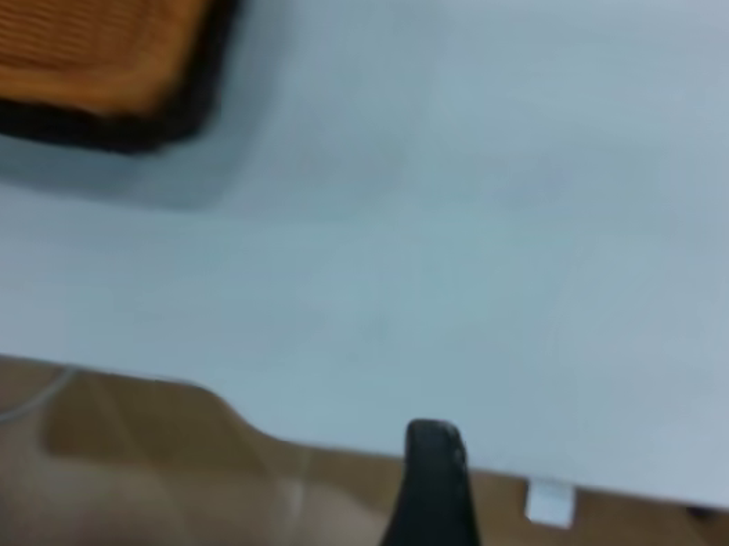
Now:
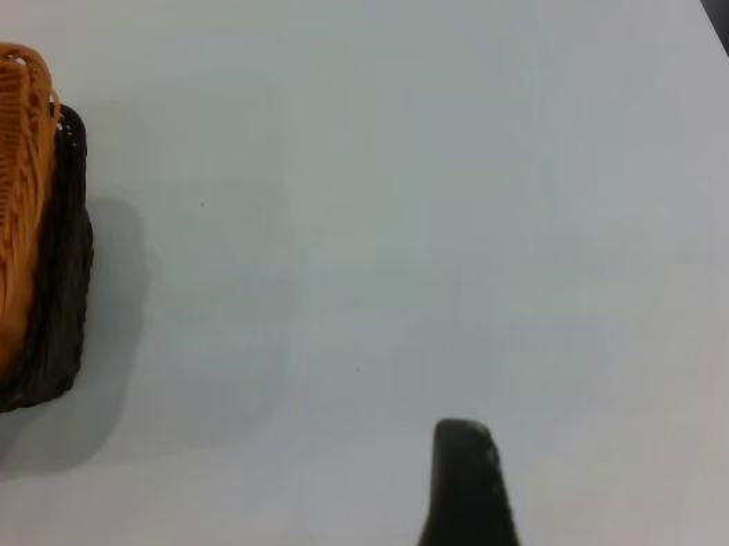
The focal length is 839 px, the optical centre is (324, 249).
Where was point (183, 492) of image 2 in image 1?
[286, 262]
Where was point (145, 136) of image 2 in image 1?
out of view
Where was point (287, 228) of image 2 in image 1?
[439, 27]
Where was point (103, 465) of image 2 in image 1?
[217, 218]
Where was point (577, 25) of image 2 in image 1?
out of view
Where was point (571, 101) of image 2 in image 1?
out of view
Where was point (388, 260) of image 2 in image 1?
[535, 87]
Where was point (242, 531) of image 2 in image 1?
[332, 310]
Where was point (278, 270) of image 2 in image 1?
[421, 70]
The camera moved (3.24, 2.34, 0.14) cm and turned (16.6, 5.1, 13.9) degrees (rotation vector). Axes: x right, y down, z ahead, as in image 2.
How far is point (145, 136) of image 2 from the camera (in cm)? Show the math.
In image 1: out of view, so can't triangulate
Depth by eye ≈ 61.4 cm
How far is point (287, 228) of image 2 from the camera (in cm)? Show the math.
In image 1: (439, 27)
Lens distortion: small
Without the rotation = (439, 27) rotated by (-16.6, -5.1, -13.9) degrees = (336, 262)
Parallax in x = 336 - 287 = 49 px
Pixels from centre = 336 - 324 = 12 px
Depth = (focal length · move right - pixels from centre · move ahead) / parallax = (839 · 3.24 - 12 · 0.14) / 49 = (2718.36 - 1.68) / 49 = 2716.68 / 49 = 55.4 cm
